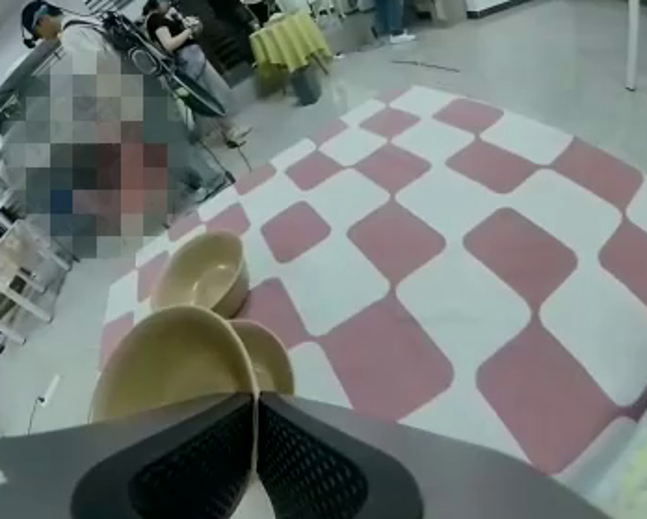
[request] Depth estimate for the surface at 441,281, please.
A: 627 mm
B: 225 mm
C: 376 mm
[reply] B
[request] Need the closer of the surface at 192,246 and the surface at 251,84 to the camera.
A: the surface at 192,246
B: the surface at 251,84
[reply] A
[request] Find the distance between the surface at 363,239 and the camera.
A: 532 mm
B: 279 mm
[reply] B
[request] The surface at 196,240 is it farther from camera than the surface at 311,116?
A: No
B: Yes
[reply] A
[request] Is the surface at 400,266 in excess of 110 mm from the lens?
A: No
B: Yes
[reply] B
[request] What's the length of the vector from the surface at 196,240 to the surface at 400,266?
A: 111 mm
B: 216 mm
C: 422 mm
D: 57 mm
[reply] B
